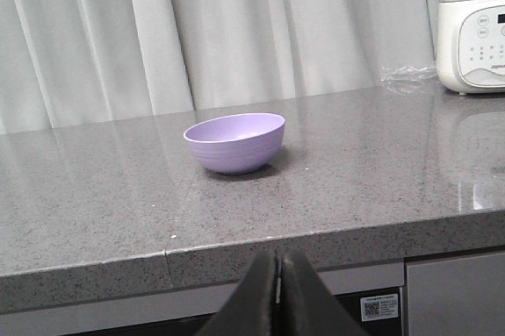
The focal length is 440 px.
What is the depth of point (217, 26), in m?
0.966
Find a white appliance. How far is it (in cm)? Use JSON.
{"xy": [498, 25], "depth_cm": 71.8}
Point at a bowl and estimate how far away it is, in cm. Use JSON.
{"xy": [234, 144], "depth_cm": 51.8}
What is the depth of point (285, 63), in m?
0.995
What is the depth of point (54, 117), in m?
1.003
